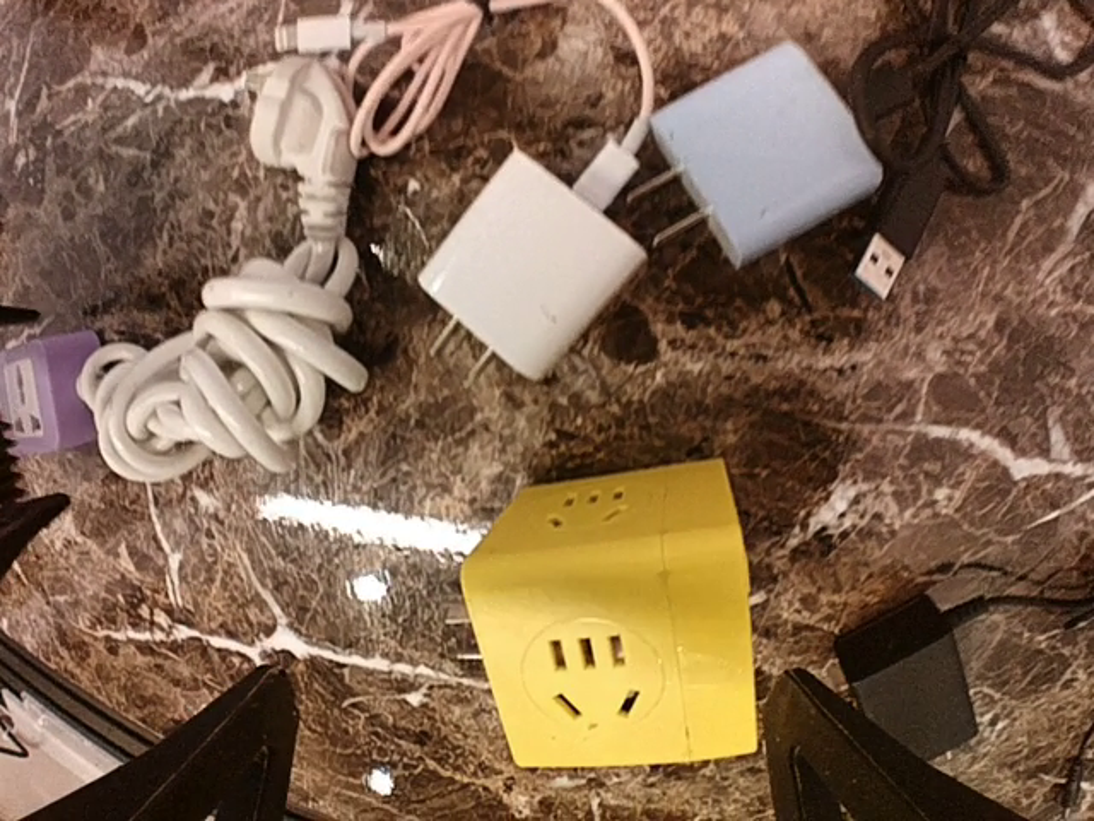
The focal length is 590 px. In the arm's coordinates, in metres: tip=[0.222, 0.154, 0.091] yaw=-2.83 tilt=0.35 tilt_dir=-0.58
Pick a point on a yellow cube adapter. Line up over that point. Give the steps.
Yellow cube adapter: at (624, 614)
Spot straight below the gripper: (558, 640)
Gap right in the picture ≈ 0.013 m
Gap up in the picture ≈ 0.007 m
Picture right, in the arm's axes = (cos(yaw), sin(yaw)) = (cos(-2.83), sin(-2.83)) = (-0.952, -0.307)
Picture up, in the arm's axes = (-sin(yaw), cos(yaw)) = (0.307, -0.952)
Move = gap right * picture right + gap up * picture up = 0.013 * (-0.952, -0.307) + 0.007 * (0.307, -0.952) = (-0.010, -0.011) m
New position = tip + move = (0.222, 0.154) + (-0.010, -0.011) = (0.212, 0.143) m
Distance to move = sqrt((-0.010)^2 + (-0.011)^2) = 0.015 m
Lined up before moving (within 0.02 m)? 0.015 < 0.02, so yes
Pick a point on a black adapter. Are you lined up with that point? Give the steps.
Black adapter: at (906, 676)
Spot straight below the gripper: (558, 640)
Gap right in the picture ≈ 0.096 m
Gap up in the picture ≈ -0.030 m
Picture right, in the arm's axes = (cos(yaw), sin(yaw)) = (cos(-2.83), sin(-2.83)) = (-0.952, -0.307)
Picture up, in the arm's axes = (-sin(yaw), cos(yaw)) = (0.307, -0.952)
Move = gap right * picture right + gap up * picture up = 0.096 * (-0.952, -0.307) + (-0.030) * (0.307, -0.952) = (-0.101, -0.001) m
New position = tip + move = (0.222, 0.154) + (-0.101, -0.001) = (0.121, 0.153) m
Distance to move = sqrt((-0.101)^2 + (-0.001)^2) = 0.101 m
Lined up (within 0.02 m)? 0.101 >= 0.02, so no
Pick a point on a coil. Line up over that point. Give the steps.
Coil: at (223, 368)
Spot straight below the gripper: (558, 640)
Gap right in the picture ≈ -0.100 m
Gap up in the picture ≈ 0.053 m
Picture right, in the arm's axes = (cos(yaw), sin(yaw)) = (cos(-2.83), sin(-2.83)) = (-0.952, -0.307)
Picture up, in the arm's axes = (-sin(yaw), cos(yaw)) = (0.307, -0.952)
Move = gap right * picture right + gap up * picture up = -0.100 * (-0.952, -0.307) + 0.053 * (0.307, -0.952) = (0.111, -0.020) m
New position = tip + move = (0.222, 0.154) + (0.111, -0.020) = (0.333, 0.134) m
Distance to move = sqrt(0.111^2 + (-0.020)^2) = 0.113 m
Lined up before moving (within 0.02 m)? 0.113 >= 0.02, so no
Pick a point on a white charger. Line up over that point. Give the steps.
White charger: at (534, 262)
Spot straight below the gripper: (558, 640)
Gap right in the picture ≈ -0.012 m
Gap up in the picture ≈ 0.079 m
Picture right, in the arm's axes = (cos(yaw), sin(yaw)) = (cos(-2.83), sin(-2.83)) = (-0.952, -0.307)
Picture up, in the arm's axes = (-sin(yaw), cos(yaw)) = (0.307, -0.952)
Move = gap right * picture right + gap up * picture up = -0.012 * (-0.952, -0.307) + 0.079 * (0.307, -0.952) = (0.036, -0.072) m
New position = tip + move = (0.222, 0.154) + (0.036, -0.072) = (0.258, 0.082) m
Distance to move = sqrt(0.036^2 + (-0.072)^2) = 0.080 m
Lined up before moving (within 0.02 m)? 0.080 >= 0.02, so no
